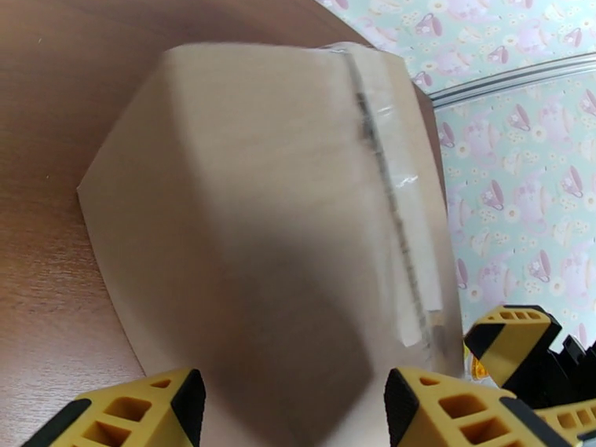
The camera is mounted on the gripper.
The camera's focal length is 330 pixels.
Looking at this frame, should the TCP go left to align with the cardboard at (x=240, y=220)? Yes.
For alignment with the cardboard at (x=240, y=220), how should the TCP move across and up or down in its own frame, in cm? 1.5 cm to the left, then 5.0 cm up.
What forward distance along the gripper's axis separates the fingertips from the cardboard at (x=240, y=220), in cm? 0.6 cm.
